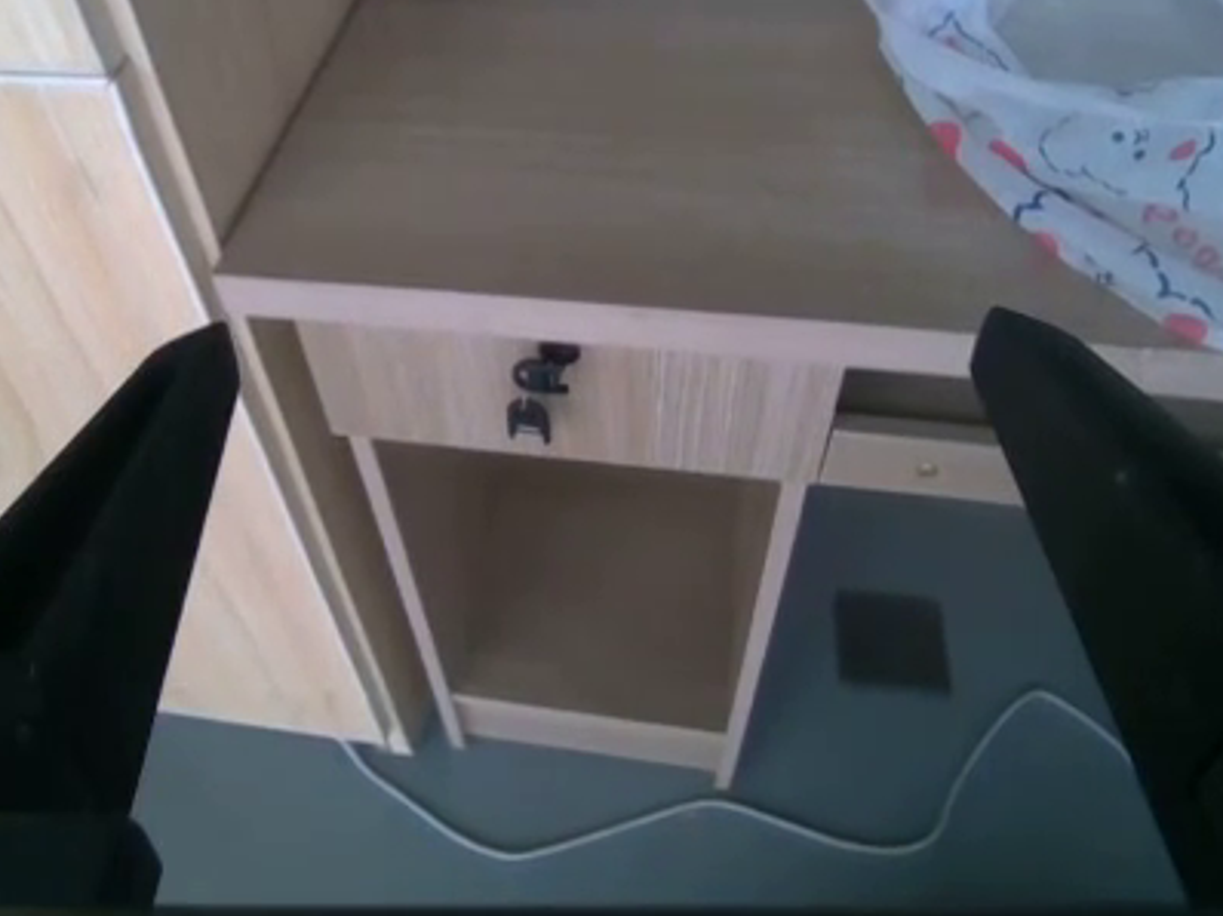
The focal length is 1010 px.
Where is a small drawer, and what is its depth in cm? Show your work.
Position in the image: (680, 410)
Edges: (316, 375), (827, 426)
Apparent size = √((827 - 316)² + (426 - 375)²) = 514 px
Physical size ≈ 28.3 cm
Depth = focal length × physical size / apparent size = 1010 × 28.3 / 514 = 55.6 cm
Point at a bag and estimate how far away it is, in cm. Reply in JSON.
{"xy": [1178, 1], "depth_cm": 55.5}
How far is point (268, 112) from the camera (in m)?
0.558
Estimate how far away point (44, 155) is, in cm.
46.6
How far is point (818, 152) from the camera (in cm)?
54.2
